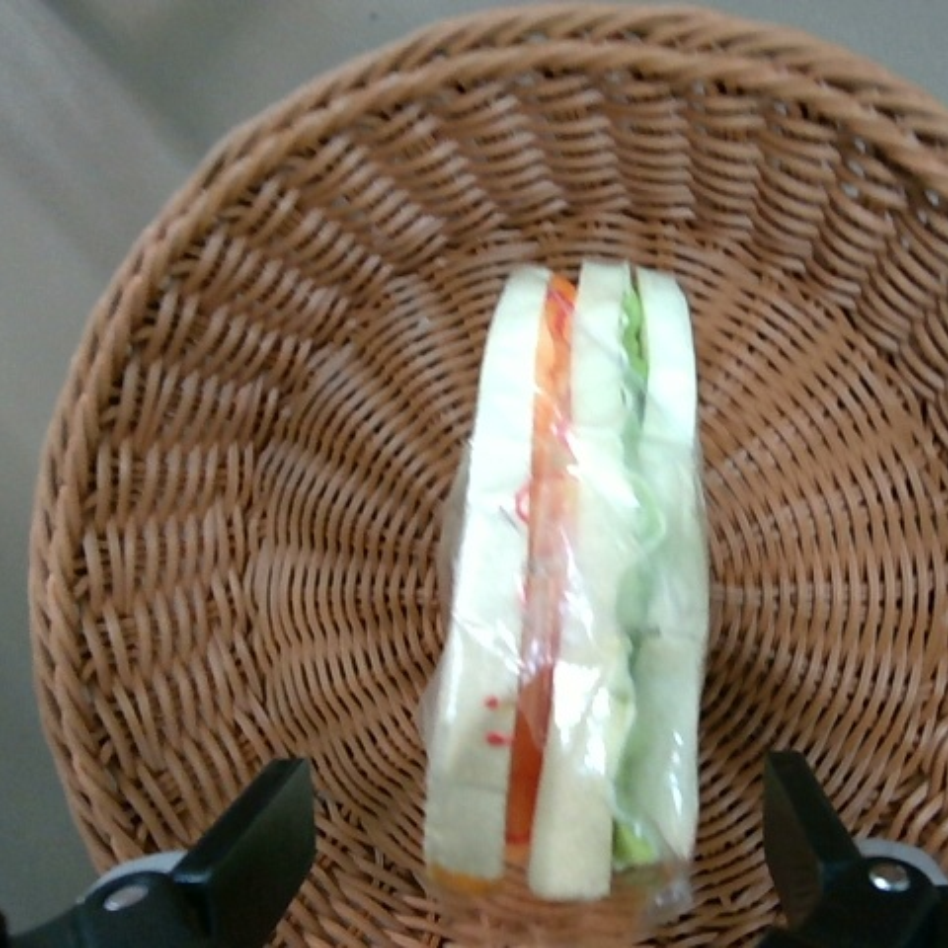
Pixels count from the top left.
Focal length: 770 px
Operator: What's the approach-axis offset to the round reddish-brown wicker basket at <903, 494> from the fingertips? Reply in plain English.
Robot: For the fingertips to be even with the round reddish-brown wicker basket at <903, 494>, the arm must advance 54 millimeters.
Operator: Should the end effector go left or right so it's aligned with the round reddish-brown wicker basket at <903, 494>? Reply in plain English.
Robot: Compared with the jaws, the round reddish-brown wicker basket at <903, 494> is off to the right.
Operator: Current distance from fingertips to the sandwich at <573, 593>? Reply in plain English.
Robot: Distance from the claw tips to the sandwich at <573, 593> is estimated at 46 millimeters.
